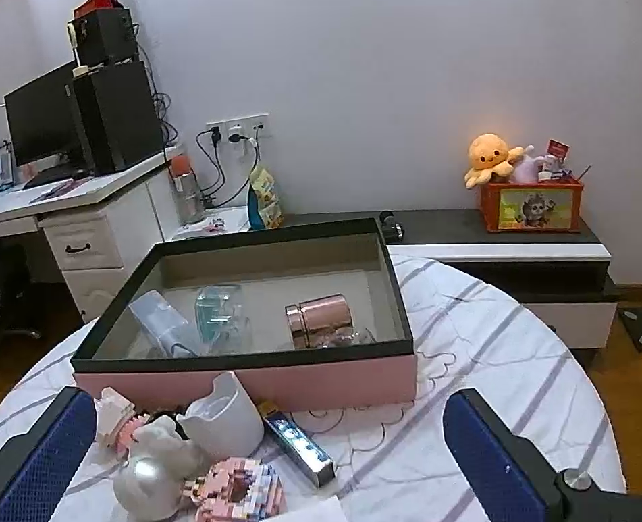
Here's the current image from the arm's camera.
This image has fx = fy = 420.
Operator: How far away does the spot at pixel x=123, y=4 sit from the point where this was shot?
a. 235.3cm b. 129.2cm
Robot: b.
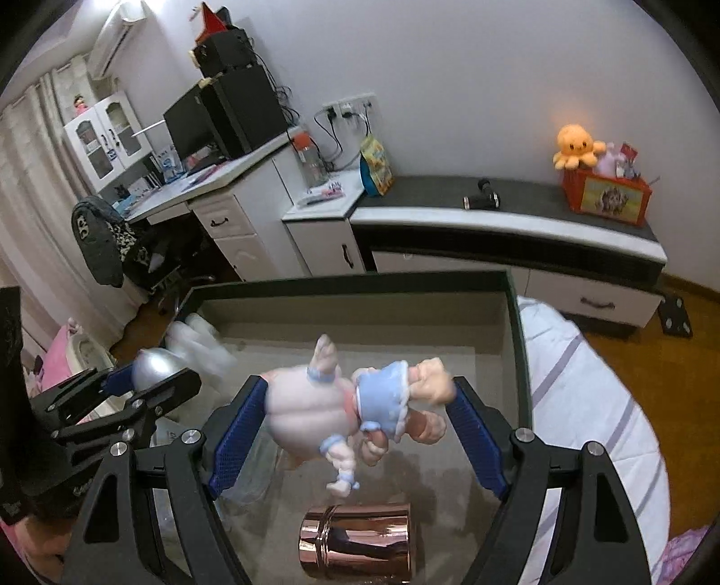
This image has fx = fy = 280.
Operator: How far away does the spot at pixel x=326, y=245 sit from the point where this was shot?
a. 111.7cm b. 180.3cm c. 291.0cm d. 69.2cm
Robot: a.
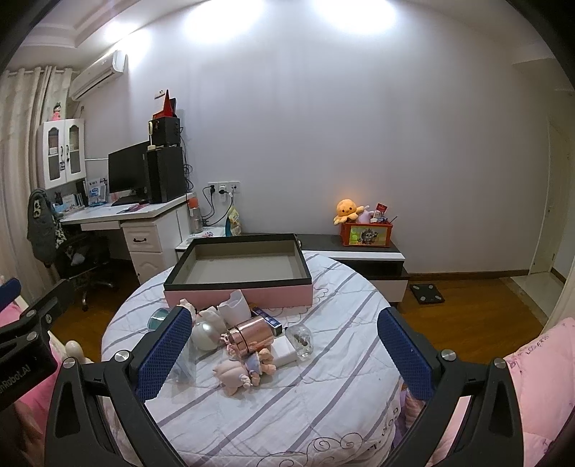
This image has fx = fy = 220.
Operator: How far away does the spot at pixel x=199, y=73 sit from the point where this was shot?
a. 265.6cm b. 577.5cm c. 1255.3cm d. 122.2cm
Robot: d.
